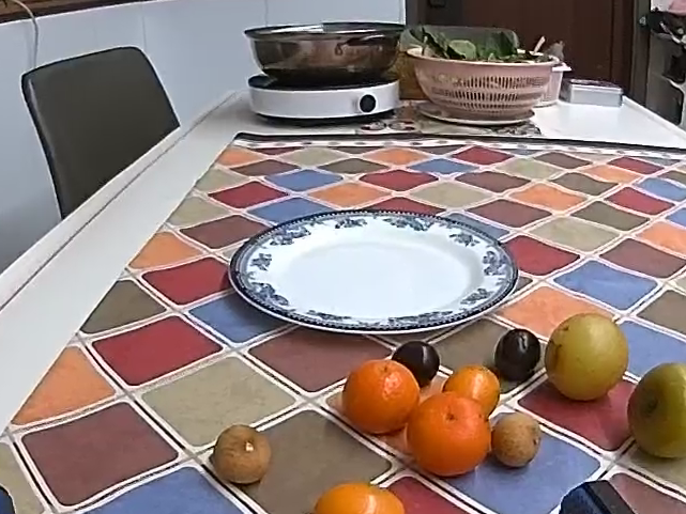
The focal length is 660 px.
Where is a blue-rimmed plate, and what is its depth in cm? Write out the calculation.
Position in the image: (350, 269)
Endpoints: (230, 271), (517, 271)
Apparent span = 517 - 230 = 287 px
Actual span: about 21.6 cm
Distance = focal length * actual span / apparent span = 660 * 21.6 / 287 = 49.7 cm
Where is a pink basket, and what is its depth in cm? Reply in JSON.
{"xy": [463, 86], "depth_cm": 91.6}
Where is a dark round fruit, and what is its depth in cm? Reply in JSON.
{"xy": [415, 356], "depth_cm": 36.5}
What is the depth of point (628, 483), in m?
0.284
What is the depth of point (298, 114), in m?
0.972
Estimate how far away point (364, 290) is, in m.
0.480
